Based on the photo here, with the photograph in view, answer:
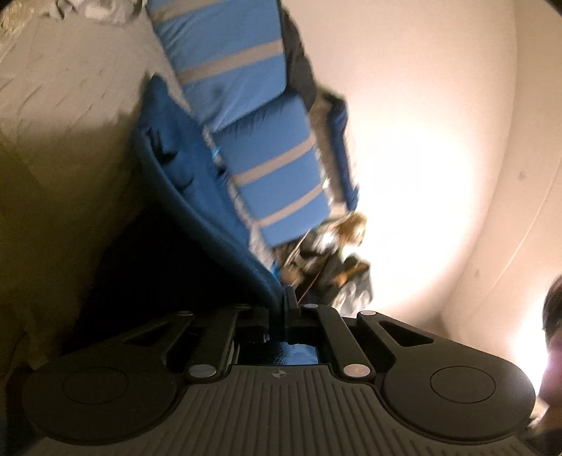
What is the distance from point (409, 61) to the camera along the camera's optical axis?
3.014 feet

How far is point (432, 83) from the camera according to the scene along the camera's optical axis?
1.001m

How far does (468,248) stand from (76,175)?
307.3cm

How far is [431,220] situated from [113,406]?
2.125m

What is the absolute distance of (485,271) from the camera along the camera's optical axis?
2.234 meters

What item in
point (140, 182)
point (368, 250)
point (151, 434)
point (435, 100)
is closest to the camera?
point (151, 434)

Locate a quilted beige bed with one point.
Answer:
(53, 105)

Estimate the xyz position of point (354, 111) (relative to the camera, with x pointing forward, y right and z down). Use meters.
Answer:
(1.084, 0.357, -0.578)

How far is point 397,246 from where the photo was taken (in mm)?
1887

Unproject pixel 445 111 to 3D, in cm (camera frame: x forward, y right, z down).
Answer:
(112.5, 93.6, -69.7)

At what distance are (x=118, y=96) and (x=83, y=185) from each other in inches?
7.20

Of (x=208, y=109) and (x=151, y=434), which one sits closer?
(x=151, y=434)

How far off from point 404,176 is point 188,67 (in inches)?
51.66

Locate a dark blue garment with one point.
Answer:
(183, 175)

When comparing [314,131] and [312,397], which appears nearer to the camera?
[312,397]

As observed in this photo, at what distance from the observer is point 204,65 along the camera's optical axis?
0.542 meters

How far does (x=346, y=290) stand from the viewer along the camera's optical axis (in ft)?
4.658

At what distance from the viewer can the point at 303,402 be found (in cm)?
5.0

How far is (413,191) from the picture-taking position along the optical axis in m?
1.508
